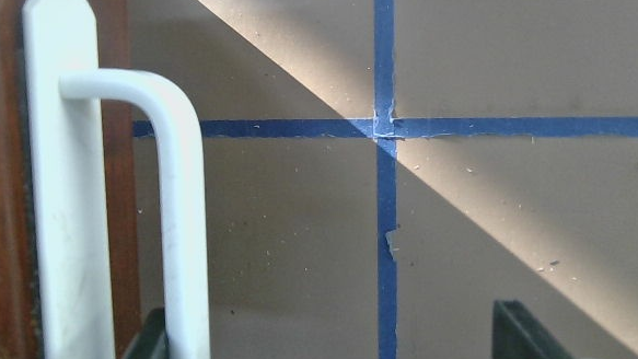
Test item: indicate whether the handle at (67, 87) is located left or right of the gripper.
left
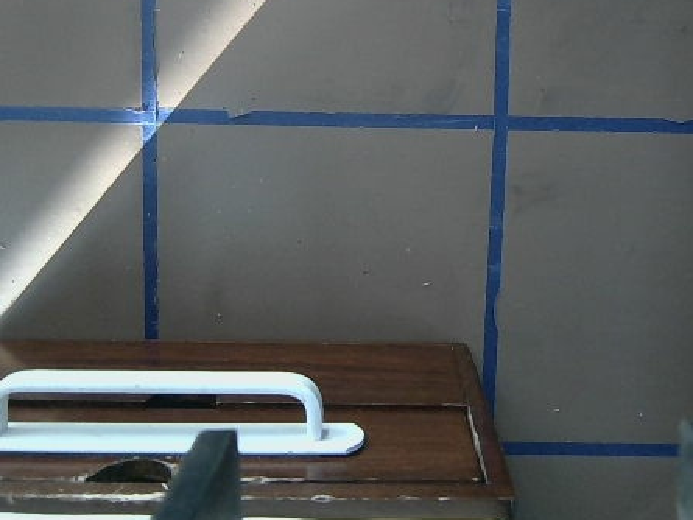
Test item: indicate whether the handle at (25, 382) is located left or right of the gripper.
left
